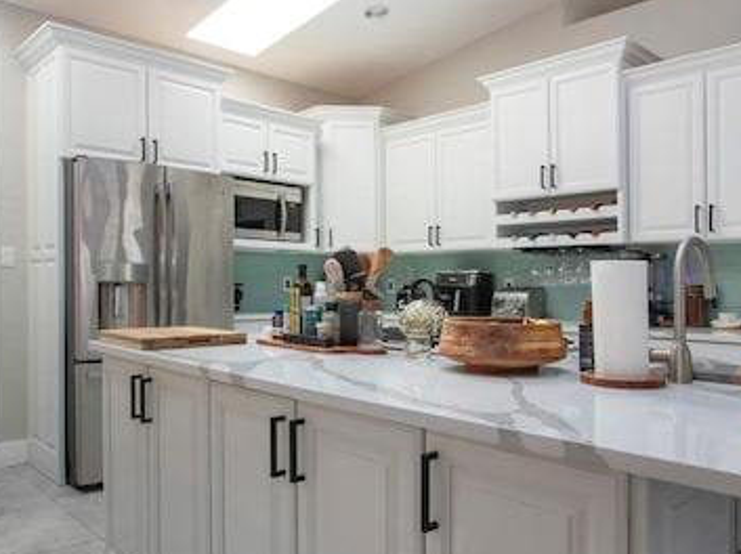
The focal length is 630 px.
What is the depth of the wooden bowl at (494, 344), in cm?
149.2
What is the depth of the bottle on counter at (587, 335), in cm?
153.8
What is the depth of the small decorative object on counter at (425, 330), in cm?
187.8
